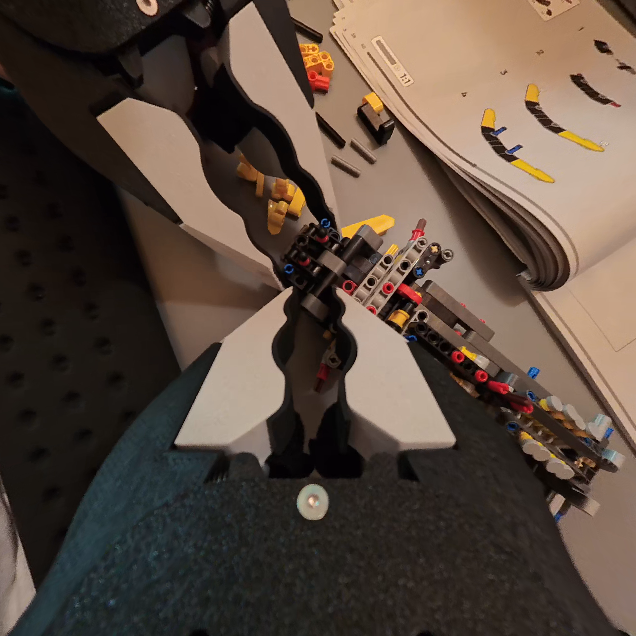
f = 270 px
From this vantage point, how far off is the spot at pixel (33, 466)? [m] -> Close to 0.140 metres.
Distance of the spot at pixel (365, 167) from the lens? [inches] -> Looks like 7.6 inches.
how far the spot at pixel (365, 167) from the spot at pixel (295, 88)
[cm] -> approx 8.9 centimetres
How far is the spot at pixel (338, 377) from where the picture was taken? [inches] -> Roughly 6.9 inches.
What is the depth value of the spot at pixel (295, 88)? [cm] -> About 11.8 centimetres.
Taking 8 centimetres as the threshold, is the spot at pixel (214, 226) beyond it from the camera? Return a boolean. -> True
